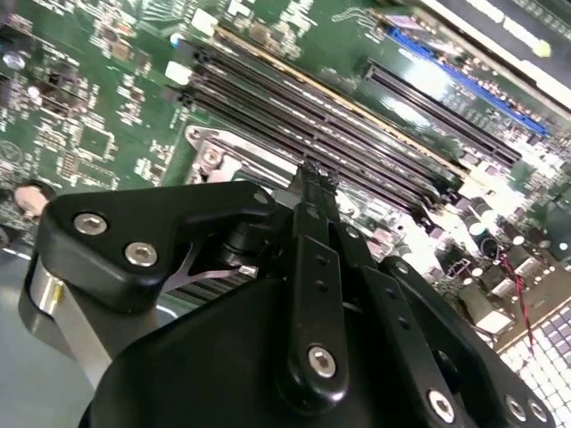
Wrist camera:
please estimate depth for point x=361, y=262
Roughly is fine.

It's 4 in away.

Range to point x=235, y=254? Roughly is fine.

Looks like 4 in.

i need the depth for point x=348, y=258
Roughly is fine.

4 in or so.

